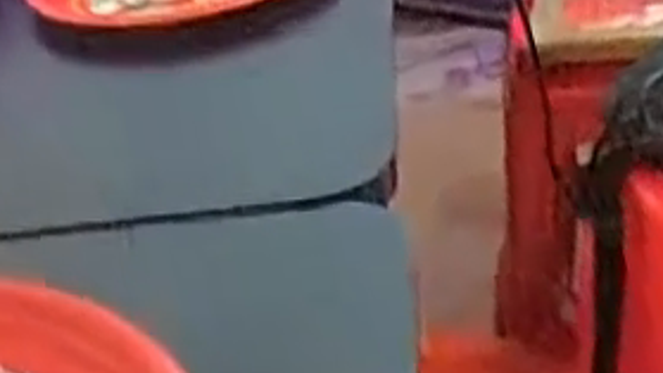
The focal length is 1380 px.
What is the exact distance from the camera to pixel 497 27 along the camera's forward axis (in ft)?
7.511

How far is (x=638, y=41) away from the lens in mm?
1312

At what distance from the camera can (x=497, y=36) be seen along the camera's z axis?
231.2 centimetres

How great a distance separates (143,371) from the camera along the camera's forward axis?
387 millimetres

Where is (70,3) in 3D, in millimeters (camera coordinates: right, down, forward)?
(-134, -94, 699)

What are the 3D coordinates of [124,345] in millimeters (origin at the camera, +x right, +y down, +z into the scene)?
(-60, 46, 396)

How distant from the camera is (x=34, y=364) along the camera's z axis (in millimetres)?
414

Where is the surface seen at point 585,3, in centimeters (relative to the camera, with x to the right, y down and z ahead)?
(28.1, -20.2, 153.4)

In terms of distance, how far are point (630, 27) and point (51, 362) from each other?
1.012m

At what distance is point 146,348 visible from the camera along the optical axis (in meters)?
0.391

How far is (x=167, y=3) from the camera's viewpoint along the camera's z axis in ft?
2.242

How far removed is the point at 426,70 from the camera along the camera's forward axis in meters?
2.383

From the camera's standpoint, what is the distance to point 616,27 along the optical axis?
1334mm
